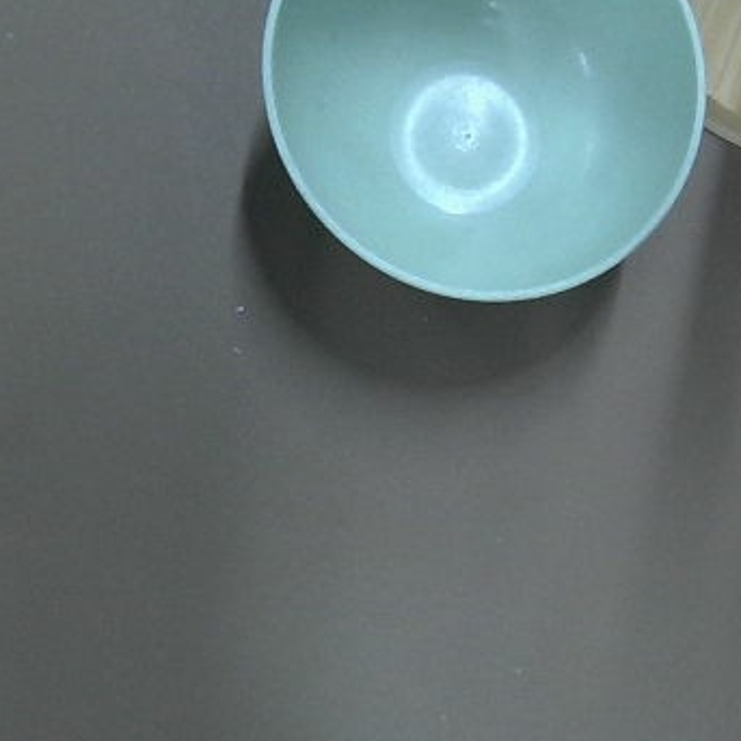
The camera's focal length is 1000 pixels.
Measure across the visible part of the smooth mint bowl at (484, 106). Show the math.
Real size ≈ 13.2 cm
Opposite edges: (271, 122), (701, 122)
Apparent size = 701 - 271 = 430 px
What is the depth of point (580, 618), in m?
0.357
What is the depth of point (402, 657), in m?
0.349
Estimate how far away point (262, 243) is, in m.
0.346
